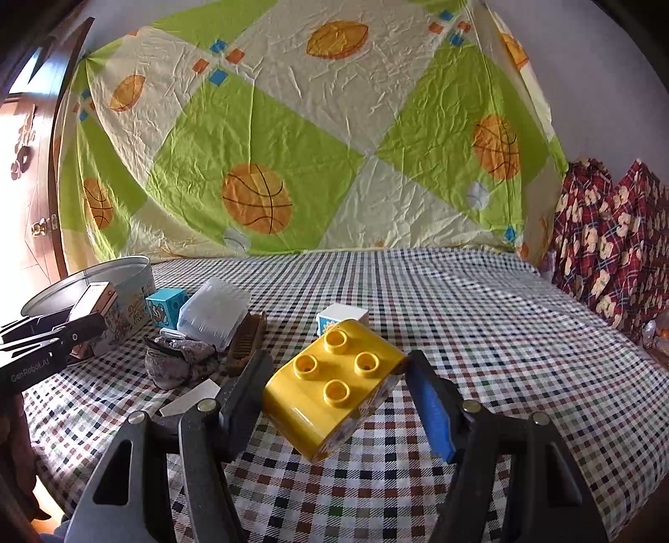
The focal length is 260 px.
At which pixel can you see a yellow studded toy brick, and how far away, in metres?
(334, 388), 0.082 metres

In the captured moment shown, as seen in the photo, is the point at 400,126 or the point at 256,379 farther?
the point at 400,126

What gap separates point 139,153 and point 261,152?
338 mm

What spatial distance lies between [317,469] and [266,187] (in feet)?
1.647

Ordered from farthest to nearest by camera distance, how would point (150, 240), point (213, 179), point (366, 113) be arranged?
1. point (150, 240)
2. point (213, 179)
3. point (366, 113)

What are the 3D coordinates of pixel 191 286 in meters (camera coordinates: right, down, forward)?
(-0.255, -0.002, 0.399)

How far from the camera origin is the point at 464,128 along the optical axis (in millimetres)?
434

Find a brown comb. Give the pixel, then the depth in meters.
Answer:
[246, 342], 0.221 meters

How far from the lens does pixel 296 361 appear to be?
0.089m

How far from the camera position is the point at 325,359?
9.3 centimetres

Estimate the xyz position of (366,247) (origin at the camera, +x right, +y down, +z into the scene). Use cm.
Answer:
(6.4, -8.8, 55.8)

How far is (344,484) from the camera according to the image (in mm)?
108

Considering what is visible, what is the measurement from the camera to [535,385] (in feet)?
0.513

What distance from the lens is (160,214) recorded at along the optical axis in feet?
1.683

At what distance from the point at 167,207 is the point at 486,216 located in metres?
0.752

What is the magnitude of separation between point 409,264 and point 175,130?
592 mm

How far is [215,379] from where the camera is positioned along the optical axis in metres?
0.187

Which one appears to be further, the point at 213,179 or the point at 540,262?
the point at 540,262

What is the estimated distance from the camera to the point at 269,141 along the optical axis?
0.449 meters
